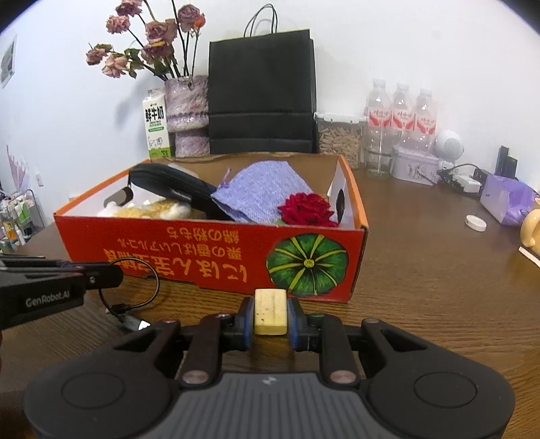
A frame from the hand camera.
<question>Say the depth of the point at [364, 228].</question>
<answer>The depth is 6.6 inches.</answer>
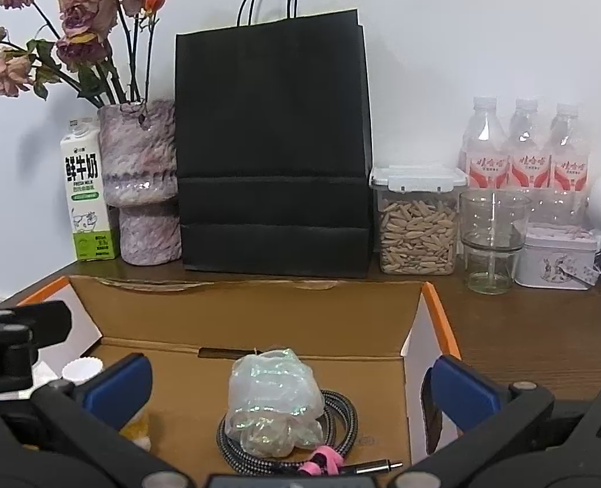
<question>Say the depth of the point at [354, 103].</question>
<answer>The depth is 19.3 inches.</answer>
